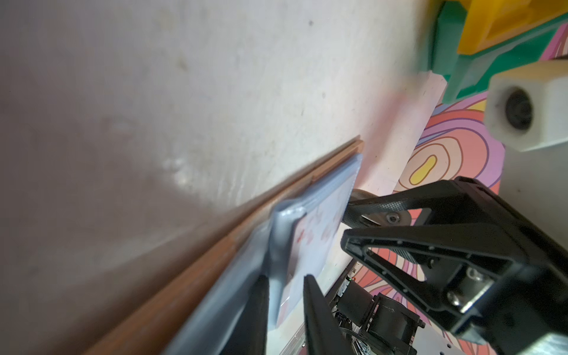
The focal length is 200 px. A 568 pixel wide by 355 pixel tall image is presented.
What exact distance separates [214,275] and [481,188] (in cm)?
19.4

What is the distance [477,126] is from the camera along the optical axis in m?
0.505

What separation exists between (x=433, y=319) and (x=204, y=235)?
0.163 metres

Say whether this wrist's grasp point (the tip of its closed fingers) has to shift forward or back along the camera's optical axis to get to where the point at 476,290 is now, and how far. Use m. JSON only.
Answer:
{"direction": "forward", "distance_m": 0.022}

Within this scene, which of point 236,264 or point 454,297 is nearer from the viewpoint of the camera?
point 236,264

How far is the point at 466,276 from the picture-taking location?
0.122m

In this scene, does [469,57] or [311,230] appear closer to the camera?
[311,230]

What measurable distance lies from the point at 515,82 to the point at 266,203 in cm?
13.6

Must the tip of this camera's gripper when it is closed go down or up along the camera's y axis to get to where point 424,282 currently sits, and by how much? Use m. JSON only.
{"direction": "down", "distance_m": 0.021}

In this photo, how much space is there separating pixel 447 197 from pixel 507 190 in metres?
0.035

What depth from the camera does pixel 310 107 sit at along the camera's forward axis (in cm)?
6.3

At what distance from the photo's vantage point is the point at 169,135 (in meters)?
0.036

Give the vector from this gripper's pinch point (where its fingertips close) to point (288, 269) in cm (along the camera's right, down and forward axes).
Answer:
(0.2, -0.6, 0.4)

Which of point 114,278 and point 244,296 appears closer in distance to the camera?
point 114,278

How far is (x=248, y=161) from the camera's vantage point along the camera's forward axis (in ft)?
0.179

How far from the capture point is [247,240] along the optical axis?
0.232 feet

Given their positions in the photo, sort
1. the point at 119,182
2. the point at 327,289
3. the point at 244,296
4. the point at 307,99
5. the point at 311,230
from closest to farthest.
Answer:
the point at 119,182, the point at 307,99, the point at 244,296, the point at 311,230, the point at 327,289

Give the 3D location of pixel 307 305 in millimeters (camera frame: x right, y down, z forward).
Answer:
(9, 47, 77)

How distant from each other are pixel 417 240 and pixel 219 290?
0.378 feet

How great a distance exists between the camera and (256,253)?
78mm

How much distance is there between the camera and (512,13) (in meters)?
0.101

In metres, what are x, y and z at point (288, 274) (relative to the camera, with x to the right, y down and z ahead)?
(0.002, 0.047, 0.101)

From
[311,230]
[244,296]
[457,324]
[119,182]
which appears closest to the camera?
[119,182]

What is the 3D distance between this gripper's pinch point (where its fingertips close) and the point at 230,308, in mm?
30

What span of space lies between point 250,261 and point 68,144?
0.204ft

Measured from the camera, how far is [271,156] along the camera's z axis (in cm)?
6.1

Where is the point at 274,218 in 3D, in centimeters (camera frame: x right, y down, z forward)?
(-0.4, 1.6, 8.0)
